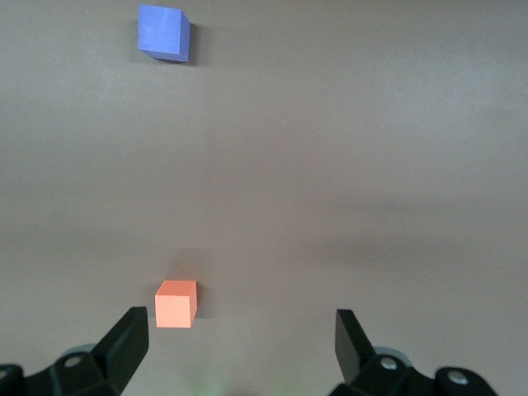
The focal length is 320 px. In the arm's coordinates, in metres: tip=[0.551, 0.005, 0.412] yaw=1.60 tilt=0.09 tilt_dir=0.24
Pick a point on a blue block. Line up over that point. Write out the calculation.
Blue block: pixel (163, 39)
Where the gripper would land: (253, 186)
Error right in the image ≈ -0.125 m
Error up in the image ≈ 0.227 m
Image right, in the arm's axes = (cos(yaw), sin(yaw)) = (cos(1.60), sin(1.60)) = (-0.029, 1.000)
Image up, in the arm's axes = (-sin(yaw), cos(yaw)) = (-1.000, -0.029)
Move = error right * image right + error up * image up = -0.125 * (-0.029, 1.000) + 0.227 * (-1.000, -0.029) = (-0.223, -0.132) m
Goal = tip + move = (0.551, 0.005) + (-0.223, -0.132) = (0.328, -0.127) m
Distance to move = sqrt((-0.223)^2 + (-0.132)^2) = 0.259 m
Lined up before moving (within 0.02 m)? 0.259 >= 0.02, so no
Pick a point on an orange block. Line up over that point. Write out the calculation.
Orange block: pixel (176, 304)
Where the gripper would land: (253, 186)
Error right in the image ≈ -0.136 m
Error up in the image ≈ -0.198 m
Image right, in the arm's axes = (cos(yaw), sin(yaw)) = (cos(1.60), sin(1.60)) = (-0.029, 1.000)
Image up, in the arm's axes = (-sin(yaw), cos(yaw)) = (-1.000, -0.029)
Move = error right * image right + error up * image up = -0.136 * (-0.029, 1.000) + (-0.198) * (-1.000, -0.029) = (0.202, -0.130) m
Goal = tip + move = (0.551, 0.005) + (0.202, -0.130) = (0.753, -0.125) m
Distance to move = sqrt(0.202^2 + (-0.130)^2) = 0.240 m
Lined up before moving (within 0.02 m)? 0.240 >= 0.02, so no
